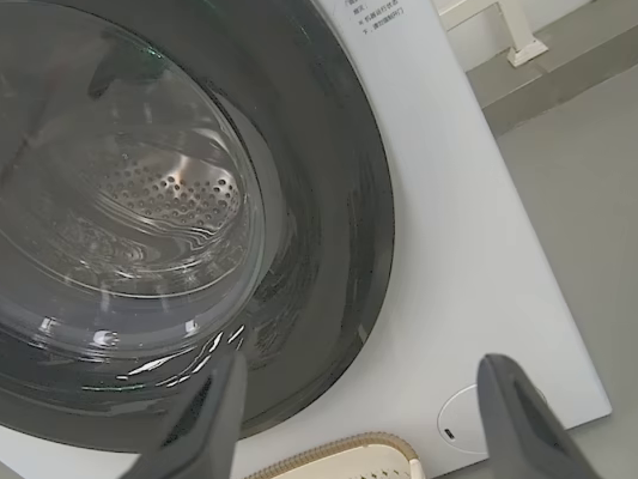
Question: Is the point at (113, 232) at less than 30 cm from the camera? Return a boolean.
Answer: false

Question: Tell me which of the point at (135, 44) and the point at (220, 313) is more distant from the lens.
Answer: point at (220, 313)

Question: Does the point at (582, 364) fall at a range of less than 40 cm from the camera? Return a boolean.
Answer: false

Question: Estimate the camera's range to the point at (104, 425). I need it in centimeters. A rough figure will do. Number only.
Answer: 52

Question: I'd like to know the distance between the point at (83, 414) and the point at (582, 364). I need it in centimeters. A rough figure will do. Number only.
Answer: 44

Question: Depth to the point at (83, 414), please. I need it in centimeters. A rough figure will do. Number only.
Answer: 52

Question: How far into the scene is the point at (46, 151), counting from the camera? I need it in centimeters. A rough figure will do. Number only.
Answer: 47

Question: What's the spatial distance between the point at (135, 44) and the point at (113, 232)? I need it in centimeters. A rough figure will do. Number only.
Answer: 17

